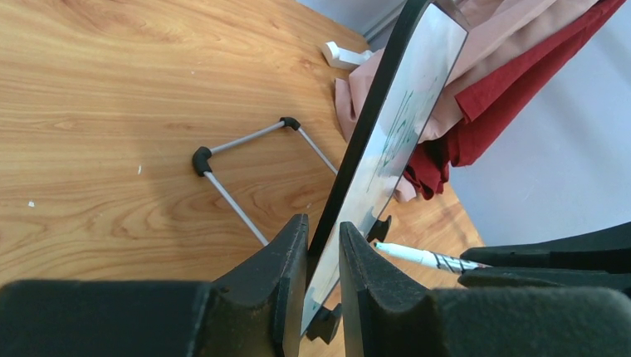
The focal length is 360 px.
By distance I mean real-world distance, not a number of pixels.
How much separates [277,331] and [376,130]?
0.083m

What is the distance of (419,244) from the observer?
0.505 metres

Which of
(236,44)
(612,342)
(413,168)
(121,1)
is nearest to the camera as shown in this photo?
(612,342)

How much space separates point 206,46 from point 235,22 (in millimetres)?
85

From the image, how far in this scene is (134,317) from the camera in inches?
1.25

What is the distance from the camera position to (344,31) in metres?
0.748

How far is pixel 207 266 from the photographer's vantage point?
0.237m

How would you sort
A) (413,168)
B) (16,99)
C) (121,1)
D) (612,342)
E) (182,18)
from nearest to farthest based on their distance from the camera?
1. (612,342)
2. (16,99)
3. (121,1)
4. (182,18)
5. (413,168)

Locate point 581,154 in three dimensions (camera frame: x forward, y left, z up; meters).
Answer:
(0.702, -0.537, 0.048)

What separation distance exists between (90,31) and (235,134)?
0.129 m

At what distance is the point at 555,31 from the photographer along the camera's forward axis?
40.8 centimetres

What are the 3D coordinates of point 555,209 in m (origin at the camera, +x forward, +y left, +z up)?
(0.737, -0.508, -0.066)

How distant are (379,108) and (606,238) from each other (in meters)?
0.168

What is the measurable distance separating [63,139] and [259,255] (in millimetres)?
175

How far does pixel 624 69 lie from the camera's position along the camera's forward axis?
0.651m

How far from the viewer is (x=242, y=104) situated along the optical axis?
0.355 meters

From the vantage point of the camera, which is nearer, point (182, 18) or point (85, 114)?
point (85, 114)

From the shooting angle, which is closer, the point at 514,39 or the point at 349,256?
the point at 349,256

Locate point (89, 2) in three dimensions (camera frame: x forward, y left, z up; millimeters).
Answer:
(273, 171, 133)

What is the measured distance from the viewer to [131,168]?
9.11 inches

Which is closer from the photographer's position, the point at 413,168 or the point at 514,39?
the point at 514,39

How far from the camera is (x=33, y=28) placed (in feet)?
0.751

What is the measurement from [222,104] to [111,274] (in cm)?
18.6
